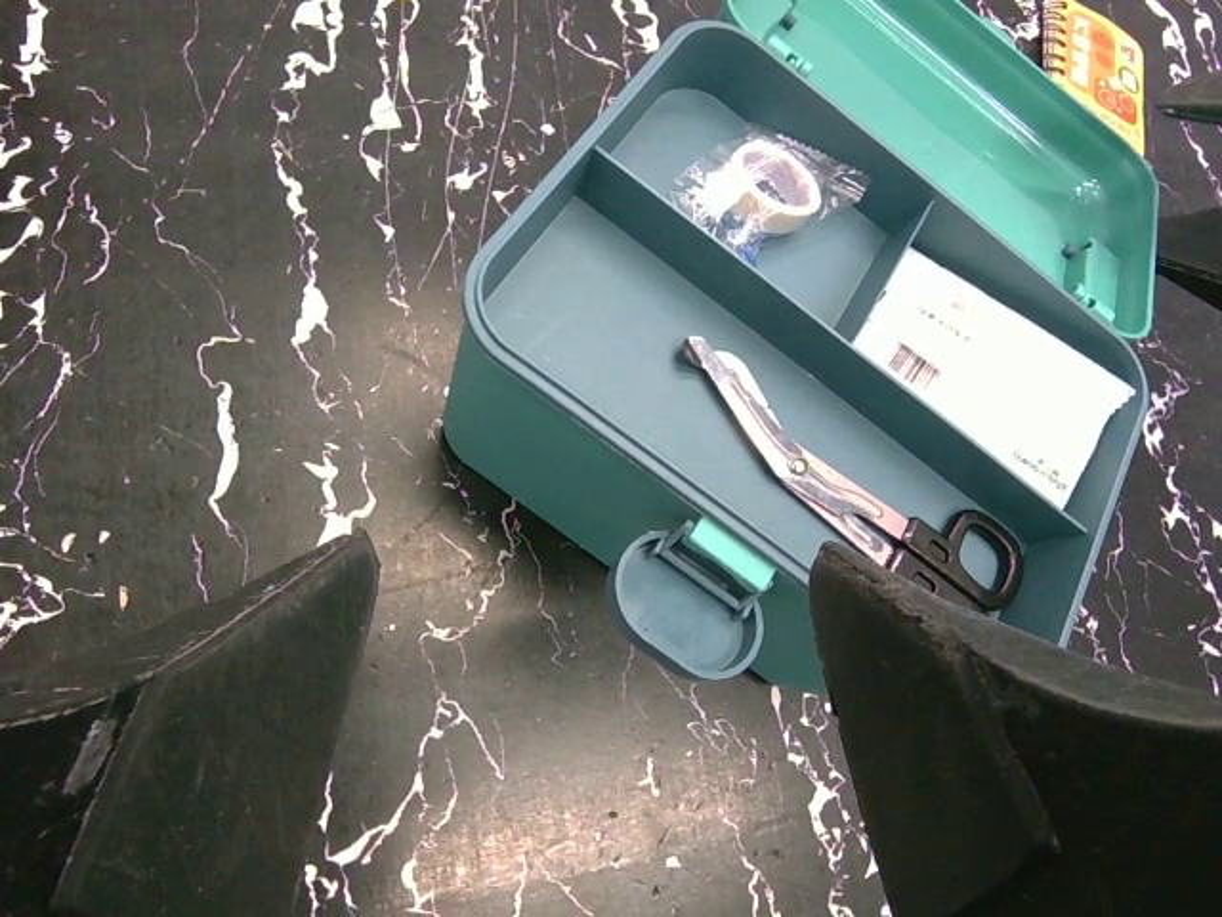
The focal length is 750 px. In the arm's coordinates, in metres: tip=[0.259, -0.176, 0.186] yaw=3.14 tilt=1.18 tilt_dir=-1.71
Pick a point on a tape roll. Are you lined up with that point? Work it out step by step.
Tape roll: pixel (778, 199)
Spot straight below the gripper: (468, 622)
Gap right in the picture ≈ 0.081 m
Gap up in the picture ≈ 0.135 m
Picture right, in the arm's axes = (cos(yaw), sin(yaw)) = (cos(3.14), sin(3.14)) = (-1.000, 0.002)
Picture up, in the arm's axes = (-sin(yaw), cos(yaw)) = (-0.002, -1.000)
Move = gap right · picture right + gap up · picture up = 0.081 · (-1.000, 0.002) + 0.135 · (-0.002, -1.000) = (-0.081, -0.135) m
Goal = tip + move = (0.259, -0.176) + (-0.081, -0.135) = (0.178, -0.311) m
Length of the move = √((-0.081)² + (-0.135)²) = 0.157 m
Lined up (within 0.02 m)? 0.157 ≥ 0.02, so no
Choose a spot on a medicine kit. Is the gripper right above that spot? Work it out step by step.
Medicine kit: pixel (694, 373)
Spot straight below the gripper: (468, 622)
Gap right in the picture ≈ 0.055 m
Gap up in the picture ≈ 0.073 m
Picture right, in the arm's axes = (cos(yaw), sin(yaw)) = (cos(3.14), sin(3.14)) = (-1.000, 0.002)
Picture up, in the arm's axes = (-sin(yaw), cos(yaw)) = (-0.002, -1.000)
Move = gap right · picture right + gap up · picture up = 0.055 · (-1.000, 0.002) + 0.073 · (-0.002, -1.000) = (-0.055, -0.073) m
Goal = tip + move = (0.259, -0.176) + (-0.055, -0.073) = (0.204, -0.249) m
Length of the move = √((-0.055)² + (-0.073)²) = 0.091 m
Lined up (within 0.02 m)? 0.091 ≥ 0.02, so no
